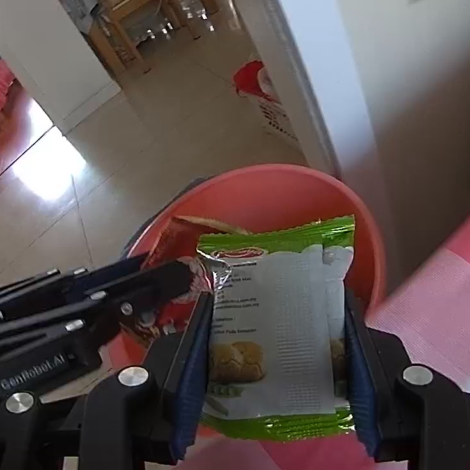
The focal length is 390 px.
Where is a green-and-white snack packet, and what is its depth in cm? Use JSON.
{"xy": [276, 366], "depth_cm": 9.6}
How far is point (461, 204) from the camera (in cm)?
65.3
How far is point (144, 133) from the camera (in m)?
1.603
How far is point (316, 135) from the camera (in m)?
0.373
